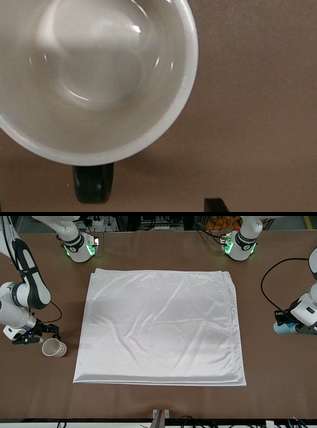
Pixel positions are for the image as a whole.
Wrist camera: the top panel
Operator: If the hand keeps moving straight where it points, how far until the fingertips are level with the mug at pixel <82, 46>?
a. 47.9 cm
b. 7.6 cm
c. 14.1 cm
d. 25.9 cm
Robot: b. 7.6 cm
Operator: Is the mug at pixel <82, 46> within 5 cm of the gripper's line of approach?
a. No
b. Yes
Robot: a. No
